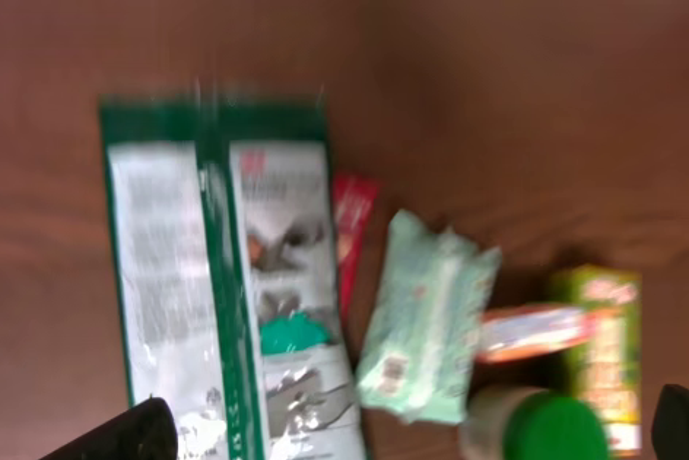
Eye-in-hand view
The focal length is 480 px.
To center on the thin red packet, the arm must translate left.
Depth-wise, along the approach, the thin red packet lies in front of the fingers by 10 in.
